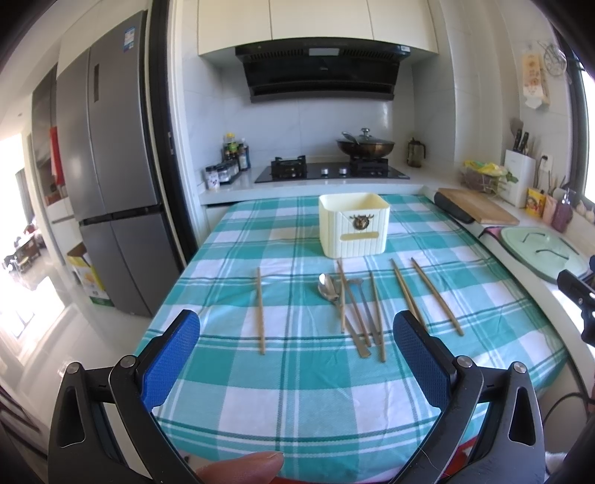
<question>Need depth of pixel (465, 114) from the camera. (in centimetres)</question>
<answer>~76.7 centimetres.</answer>
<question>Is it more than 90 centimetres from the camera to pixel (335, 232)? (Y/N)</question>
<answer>N.</answer>
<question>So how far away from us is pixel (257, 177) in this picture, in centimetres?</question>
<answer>~110.0 centimetres.</answer>
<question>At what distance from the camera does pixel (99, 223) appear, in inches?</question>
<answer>~38.6 inches.</answer>
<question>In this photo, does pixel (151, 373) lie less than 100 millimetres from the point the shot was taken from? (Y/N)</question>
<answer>Y.</answer>
